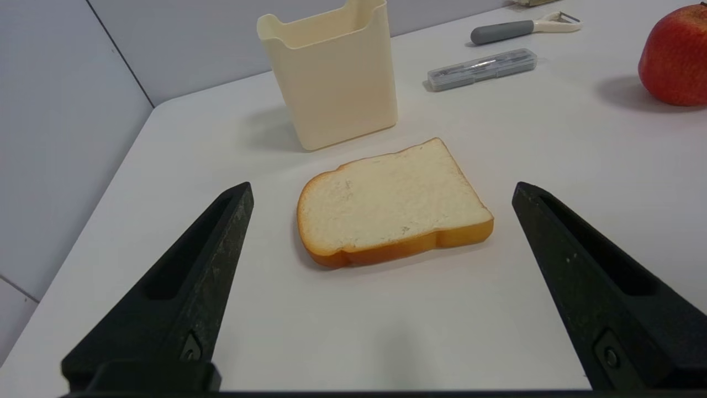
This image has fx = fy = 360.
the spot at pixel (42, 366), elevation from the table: 0.000 m
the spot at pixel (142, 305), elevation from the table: 0.147 m
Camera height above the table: 0.200 m
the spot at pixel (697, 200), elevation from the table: 0.000 m
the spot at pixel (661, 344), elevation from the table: 0.128 m
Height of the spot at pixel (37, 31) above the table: 0.157 m
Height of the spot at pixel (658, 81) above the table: 0.022 m
